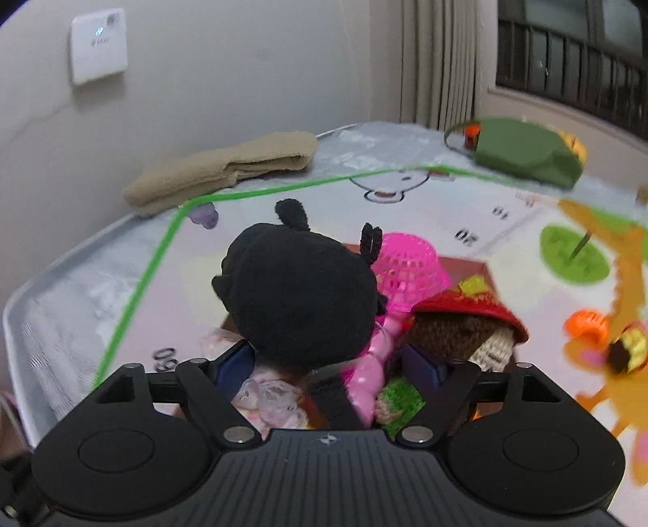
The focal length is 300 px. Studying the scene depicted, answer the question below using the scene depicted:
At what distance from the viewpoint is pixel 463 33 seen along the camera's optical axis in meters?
1.261

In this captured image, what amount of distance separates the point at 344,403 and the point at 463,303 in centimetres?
7.6

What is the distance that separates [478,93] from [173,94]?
1735mm

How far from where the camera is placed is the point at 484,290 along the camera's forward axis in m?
0.151

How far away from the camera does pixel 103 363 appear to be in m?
0.222

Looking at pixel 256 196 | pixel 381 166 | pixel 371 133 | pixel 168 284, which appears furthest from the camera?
pixel 371 133

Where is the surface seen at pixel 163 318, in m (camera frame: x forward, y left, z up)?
(0.276, 0.169, -0.046)

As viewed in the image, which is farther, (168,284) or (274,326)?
(168,284)

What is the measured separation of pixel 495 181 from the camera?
0.586 meters

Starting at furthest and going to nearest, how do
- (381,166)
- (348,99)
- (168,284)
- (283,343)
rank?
(348,99) > (381,166) > (168,284) > (283,343)

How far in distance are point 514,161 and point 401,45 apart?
1.482 meters

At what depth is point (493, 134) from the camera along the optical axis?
2.432ft

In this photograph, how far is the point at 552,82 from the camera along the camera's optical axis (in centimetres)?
123.9

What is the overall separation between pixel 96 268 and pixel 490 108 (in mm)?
2085

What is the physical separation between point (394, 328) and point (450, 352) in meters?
0.044

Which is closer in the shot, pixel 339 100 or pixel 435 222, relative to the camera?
pixel 435 222

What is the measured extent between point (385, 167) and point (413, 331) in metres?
0.555

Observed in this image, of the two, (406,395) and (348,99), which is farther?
(348,99)

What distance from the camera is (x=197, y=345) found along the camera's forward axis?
0.829ft

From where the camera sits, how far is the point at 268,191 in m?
0.481

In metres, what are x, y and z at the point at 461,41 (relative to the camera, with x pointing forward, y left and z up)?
(1.297, -0.819, 1.419)

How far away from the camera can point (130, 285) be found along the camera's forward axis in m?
0.327

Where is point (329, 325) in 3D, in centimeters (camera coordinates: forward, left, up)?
(13.0, -0.1, -2.2)
